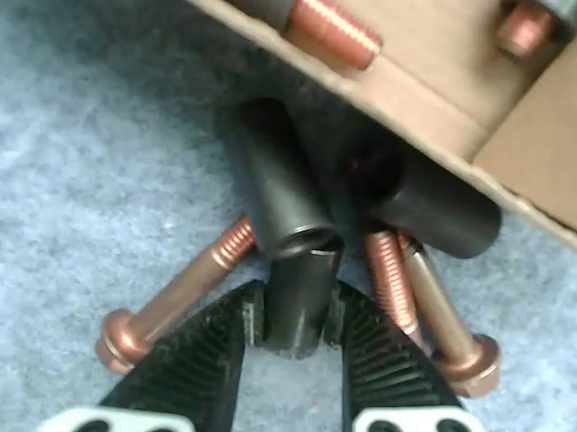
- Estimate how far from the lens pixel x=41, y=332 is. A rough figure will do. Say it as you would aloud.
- twelve centimetres
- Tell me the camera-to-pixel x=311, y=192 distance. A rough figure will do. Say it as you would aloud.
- nine centimetres
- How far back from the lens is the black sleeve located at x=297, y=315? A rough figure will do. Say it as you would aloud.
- ten centimetres
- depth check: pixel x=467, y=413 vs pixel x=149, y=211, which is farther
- pixel x=149, y=211
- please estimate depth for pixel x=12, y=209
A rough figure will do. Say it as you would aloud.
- eleven centimetres
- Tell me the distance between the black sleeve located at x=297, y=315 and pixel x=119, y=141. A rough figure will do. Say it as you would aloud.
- six centimetres
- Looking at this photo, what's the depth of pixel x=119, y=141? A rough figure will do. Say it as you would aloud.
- ten centimetres
